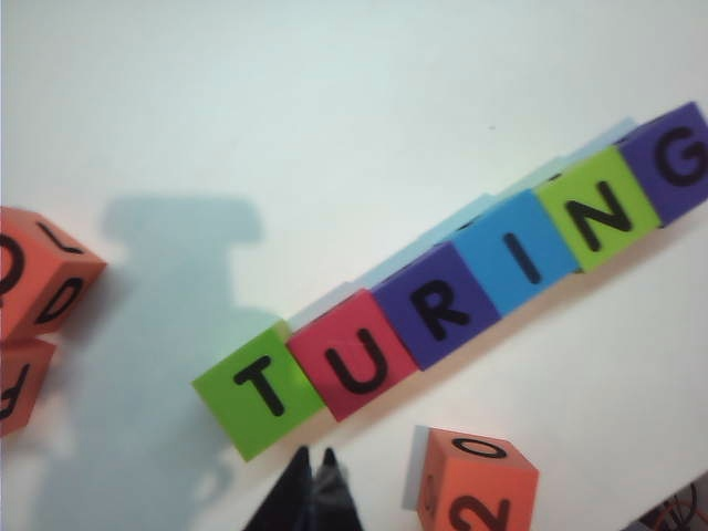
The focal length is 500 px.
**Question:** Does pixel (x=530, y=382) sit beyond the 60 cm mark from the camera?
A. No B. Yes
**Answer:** A.

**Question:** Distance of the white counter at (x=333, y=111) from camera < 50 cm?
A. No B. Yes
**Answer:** B.

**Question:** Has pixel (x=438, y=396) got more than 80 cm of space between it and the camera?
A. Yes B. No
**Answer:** B.

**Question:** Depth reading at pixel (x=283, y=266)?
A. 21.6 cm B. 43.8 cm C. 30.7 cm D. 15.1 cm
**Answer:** C.

